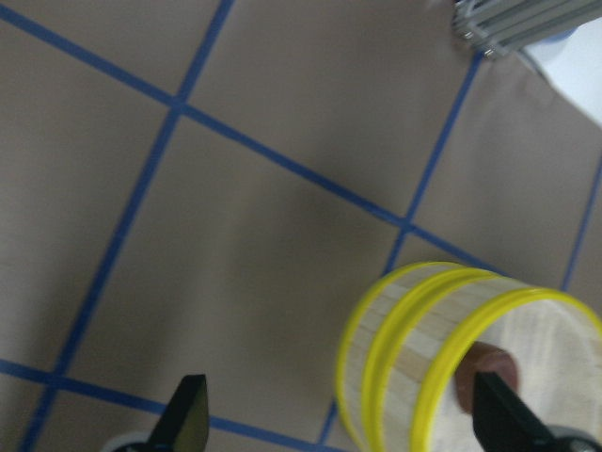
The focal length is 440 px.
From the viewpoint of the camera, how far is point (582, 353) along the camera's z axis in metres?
0.39

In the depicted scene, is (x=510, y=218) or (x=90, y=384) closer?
(x=90, y=384)

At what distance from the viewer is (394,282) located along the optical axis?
406 millimetres

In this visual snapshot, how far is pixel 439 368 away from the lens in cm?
30.1

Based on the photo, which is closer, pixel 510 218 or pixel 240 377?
pixel 240 377

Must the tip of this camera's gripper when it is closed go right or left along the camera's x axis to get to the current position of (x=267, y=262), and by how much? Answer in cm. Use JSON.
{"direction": "left", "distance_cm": 4.6}

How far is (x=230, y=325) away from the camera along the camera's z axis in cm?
38.7

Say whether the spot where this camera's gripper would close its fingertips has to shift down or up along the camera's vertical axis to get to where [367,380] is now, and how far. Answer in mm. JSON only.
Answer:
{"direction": "down", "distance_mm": 66}

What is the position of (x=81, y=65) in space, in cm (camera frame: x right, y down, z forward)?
(-17.8, -12.7, 34.5)

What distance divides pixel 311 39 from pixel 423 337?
27.4 cm

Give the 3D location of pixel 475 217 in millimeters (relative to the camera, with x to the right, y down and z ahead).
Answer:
(175, -7, 446)

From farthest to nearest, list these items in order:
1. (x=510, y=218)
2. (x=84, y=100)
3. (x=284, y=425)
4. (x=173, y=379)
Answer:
(x=510, y=218) > (x=284, y=425) > (x=173, y=379) > (x=84, y=100)

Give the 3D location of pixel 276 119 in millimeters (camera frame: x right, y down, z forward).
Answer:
(-26, -95, 388)

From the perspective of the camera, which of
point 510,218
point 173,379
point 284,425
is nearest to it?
point 173,379

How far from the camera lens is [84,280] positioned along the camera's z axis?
1.160 feet

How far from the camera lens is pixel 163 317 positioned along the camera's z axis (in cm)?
37.2

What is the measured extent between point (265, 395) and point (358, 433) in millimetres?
89

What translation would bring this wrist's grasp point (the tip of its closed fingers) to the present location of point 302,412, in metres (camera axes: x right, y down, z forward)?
(-0.014, 0.118, 0.248)

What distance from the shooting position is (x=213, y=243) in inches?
14.94

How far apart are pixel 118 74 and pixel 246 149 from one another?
0.12 meters

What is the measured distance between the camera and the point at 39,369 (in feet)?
1.14

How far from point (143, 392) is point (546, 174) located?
454mm

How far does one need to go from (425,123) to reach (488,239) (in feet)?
0.45

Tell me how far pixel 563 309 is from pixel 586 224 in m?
0.16

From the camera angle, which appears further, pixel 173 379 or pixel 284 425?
pixel 284 425

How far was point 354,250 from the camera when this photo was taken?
414 millimetres

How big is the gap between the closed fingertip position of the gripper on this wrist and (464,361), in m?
0.24
